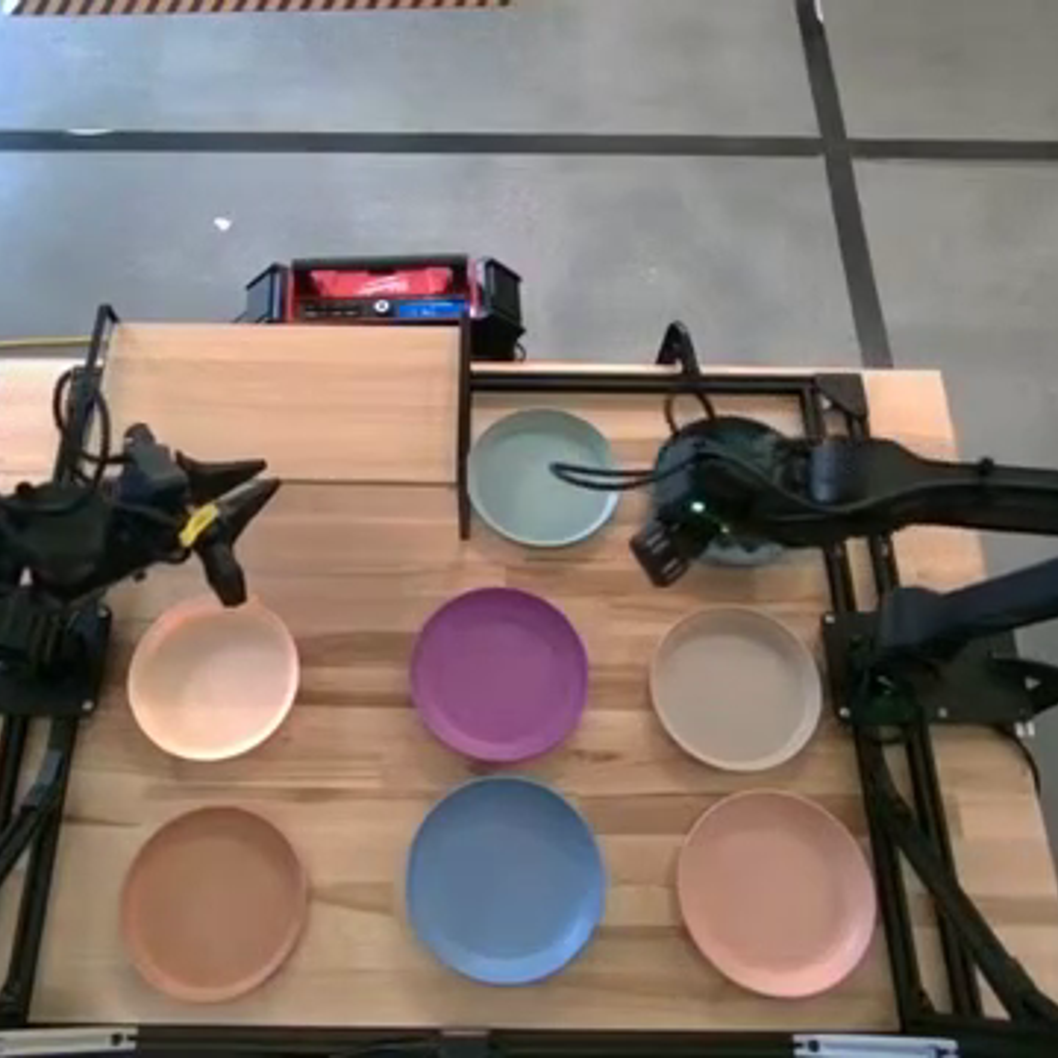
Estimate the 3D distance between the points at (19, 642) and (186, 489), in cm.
29.6
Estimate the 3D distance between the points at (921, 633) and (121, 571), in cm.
72.9
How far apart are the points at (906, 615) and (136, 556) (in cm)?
70.9
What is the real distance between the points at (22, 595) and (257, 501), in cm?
28.1
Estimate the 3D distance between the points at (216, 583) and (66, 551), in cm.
12.2
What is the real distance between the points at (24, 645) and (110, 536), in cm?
22.4
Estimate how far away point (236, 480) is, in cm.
83.9
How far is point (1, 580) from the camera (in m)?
0.707
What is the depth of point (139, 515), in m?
0.750
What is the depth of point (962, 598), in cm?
86.1
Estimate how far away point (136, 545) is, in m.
0.755
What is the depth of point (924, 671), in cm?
91.1
